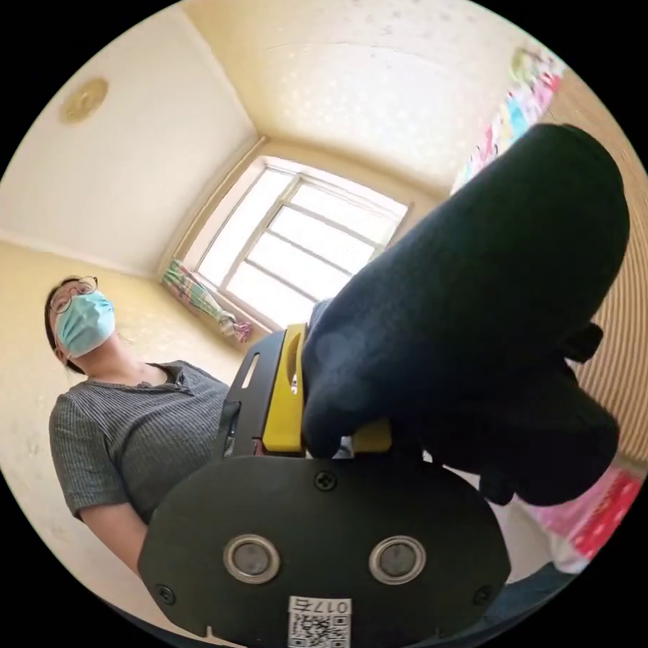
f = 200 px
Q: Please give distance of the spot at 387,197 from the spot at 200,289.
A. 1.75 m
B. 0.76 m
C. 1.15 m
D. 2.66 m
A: D
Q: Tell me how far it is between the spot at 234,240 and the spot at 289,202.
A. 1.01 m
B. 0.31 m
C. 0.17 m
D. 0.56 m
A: A
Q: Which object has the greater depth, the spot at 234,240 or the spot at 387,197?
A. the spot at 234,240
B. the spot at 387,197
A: A
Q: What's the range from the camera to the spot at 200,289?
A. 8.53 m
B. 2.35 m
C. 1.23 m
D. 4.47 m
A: B
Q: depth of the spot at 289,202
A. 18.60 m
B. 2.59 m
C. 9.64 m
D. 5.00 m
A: B
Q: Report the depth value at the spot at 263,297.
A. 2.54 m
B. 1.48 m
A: A
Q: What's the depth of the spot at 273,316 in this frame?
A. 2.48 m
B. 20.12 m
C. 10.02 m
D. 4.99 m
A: A
